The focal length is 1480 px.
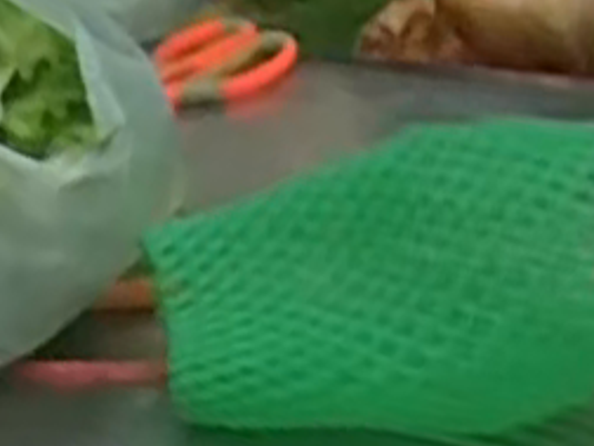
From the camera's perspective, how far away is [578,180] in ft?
1.995

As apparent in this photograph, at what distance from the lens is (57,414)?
2.214 ft

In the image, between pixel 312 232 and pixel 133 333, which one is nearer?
pixel 312 232

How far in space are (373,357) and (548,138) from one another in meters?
0.129

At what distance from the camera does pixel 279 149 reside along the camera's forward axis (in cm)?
99.6

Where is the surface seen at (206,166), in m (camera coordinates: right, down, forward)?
(-0.063, -0.039, 1.033)

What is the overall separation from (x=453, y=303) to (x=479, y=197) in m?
0.049

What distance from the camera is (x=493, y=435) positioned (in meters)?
0.639

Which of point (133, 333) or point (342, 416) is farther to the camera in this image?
point (133, 333)

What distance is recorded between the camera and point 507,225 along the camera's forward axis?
23.25 inches

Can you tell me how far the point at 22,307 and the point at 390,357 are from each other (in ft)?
0.546

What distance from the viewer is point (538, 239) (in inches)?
23.38

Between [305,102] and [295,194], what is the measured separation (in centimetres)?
31.4

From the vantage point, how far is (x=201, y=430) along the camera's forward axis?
2.090 ft

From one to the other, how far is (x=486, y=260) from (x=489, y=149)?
63 mm

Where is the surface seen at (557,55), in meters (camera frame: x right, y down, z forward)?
(0.193, -0.125, 1.153)

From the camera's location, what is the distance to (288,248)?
649mm

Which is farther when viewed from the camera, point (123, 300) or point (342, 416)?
point (123, 300)

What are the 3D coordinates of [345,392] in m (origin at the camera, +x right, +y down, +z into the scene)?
(0.019, 0.068, 0.605)

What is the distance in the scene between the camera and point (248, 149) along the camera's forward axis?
100.4cm

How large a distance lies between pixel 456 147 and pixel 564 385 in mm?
108
